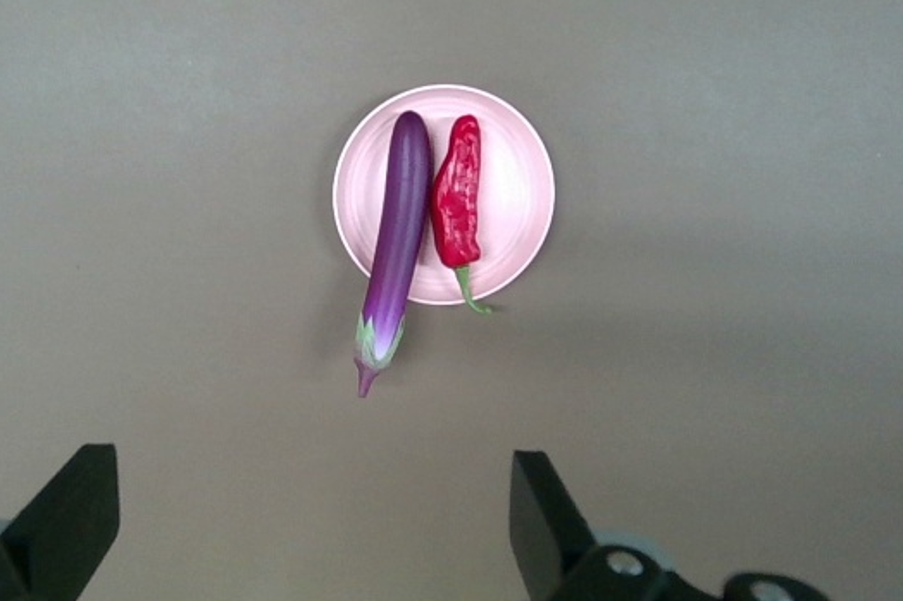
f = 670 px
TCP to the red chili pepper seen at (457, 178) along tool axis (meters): 0.419
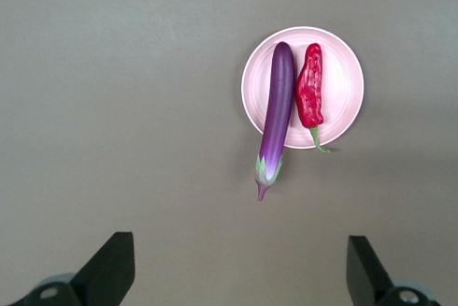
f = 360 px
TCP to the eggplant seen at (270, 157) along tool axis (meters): 0.392
